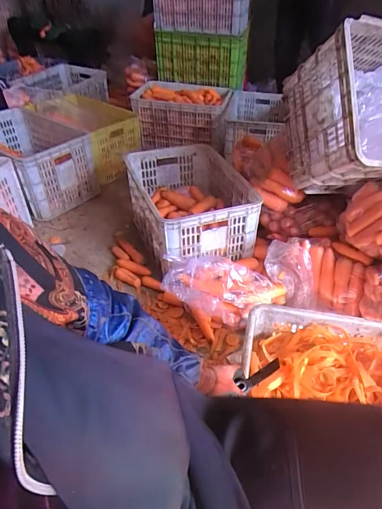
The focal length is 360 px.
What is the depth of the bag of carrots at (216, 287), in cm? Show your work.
Edges: (167, 256), (267, 304)
Actual size ≈ 35.2 cm
Size in the image = √((267 − 167)² + (304 − 256)²) = 111 px
Distance = focal length × actual size ÷ size in the image = 360 × 35.2 ÷ 111 = 114.2 cm
